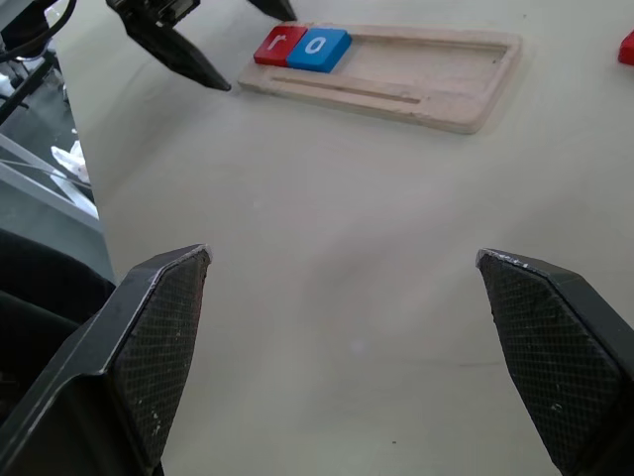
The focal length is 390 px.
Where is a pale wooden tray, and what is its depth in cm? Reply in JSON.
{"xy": [434, 78], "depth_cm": 20.5}
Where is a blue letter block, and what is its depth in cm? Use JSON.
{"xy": [322, 47], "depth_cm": 24.3}
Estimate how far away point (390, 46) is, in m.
0.232
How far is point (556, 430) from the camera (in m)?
0.069
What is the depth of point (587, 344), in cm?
6.3
